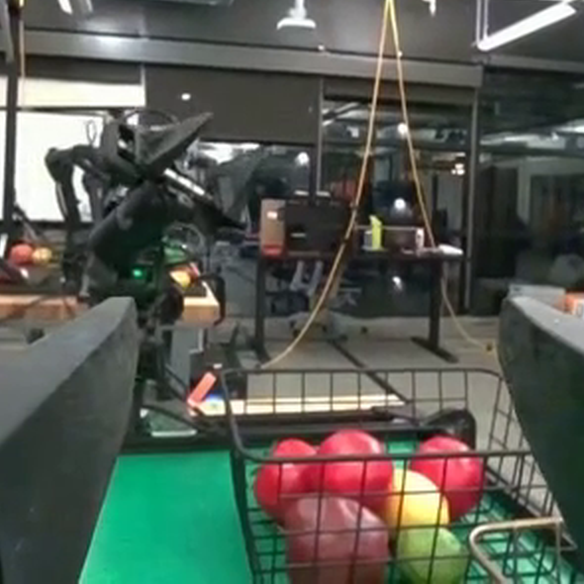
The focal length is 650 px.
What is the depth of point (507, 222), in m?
4.844
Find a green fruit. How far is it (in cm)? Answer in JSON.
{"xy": [432, 557], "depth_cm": 46.4}
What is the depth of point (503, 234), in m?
4.835
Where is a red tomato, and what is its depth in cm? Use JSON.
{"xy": [464, 484], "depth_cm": 56.5}
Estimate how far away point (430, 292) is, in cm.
471.0
